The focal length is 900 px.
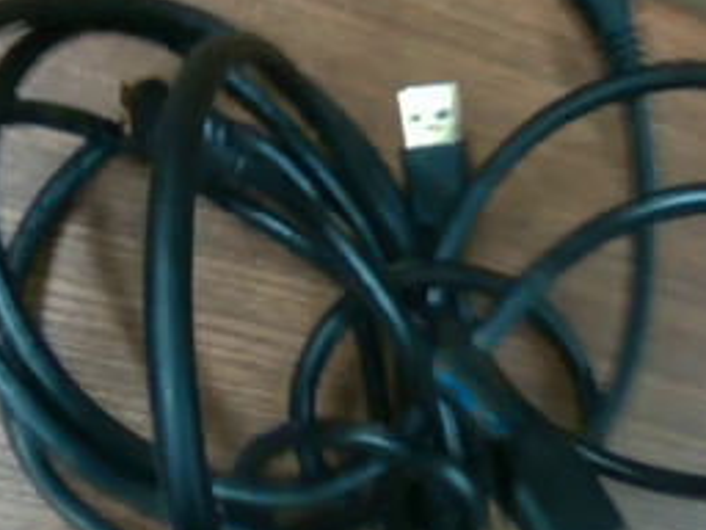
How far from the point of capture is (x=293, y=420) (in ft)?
0.654

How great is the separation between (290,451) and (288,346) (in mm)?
25

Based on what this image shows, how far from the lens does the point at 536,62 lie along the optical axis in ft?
0.784

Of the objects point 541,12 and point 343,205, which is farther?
point 541,12

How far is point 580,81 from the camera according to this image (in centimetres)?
24.0

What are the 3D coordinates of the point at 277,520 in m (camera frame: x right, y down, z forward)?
(-0.016, 0.054, 0.186)

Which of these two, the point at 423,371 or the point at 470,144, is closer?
the point at 423,371

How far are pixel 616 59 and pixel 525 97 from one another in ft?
0.085

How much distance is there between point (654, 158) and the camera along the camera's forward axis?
24.1cm

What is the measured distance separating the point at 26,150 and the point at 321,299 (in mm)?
75

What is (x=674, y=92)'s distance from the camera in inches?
9.70

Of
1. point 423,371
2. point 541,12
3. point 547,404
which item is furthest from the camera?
point 541,12

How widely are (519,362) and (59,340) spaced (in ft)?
0.357

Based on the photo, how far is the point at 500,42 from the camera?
23.8 cm

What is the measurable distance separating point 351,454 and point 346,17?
0.364 feet

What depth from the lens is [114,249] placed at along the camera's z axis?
0.676 feet

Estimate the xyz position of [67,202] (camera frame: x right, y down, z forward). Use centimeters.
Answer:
(-6.3, -1.3, 20.0)

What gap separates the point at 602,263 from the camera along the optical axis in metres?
0.232

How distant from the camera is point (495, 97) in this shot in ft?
0.769

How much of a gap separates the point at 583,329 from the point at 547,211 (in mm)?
32

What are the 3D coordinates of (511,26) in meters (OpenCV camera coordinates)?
(0.041, -0.061, 0.239)

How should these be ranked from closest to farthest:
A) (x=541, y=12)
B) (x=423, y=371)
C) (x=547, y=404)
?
(x=423, y=371)
(x=547, y=404)
(x=541, y=12)
